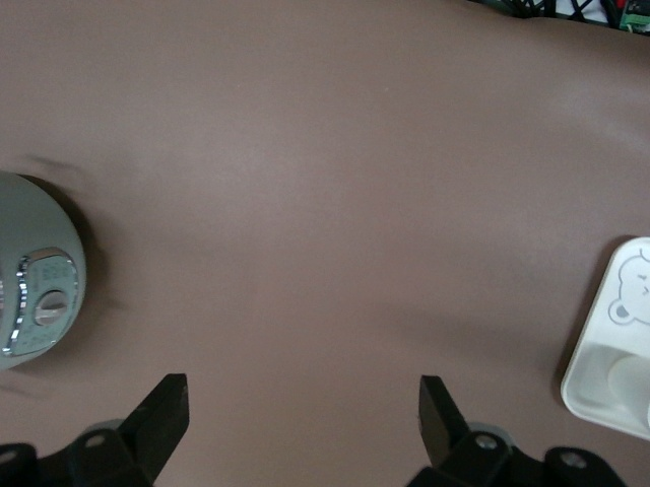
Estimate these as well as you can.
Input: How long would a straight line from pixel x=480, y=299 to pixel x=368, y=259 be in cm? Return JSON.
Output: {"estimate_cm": 14.3}
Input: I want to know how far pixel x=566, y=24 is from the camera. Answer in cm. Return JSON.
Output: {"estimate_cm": 43.5}
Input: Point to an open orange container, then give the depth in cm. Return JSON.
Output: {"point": null, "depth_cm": null}
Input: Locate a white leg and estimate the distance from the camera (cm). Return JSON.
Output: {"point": null, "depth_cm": null}
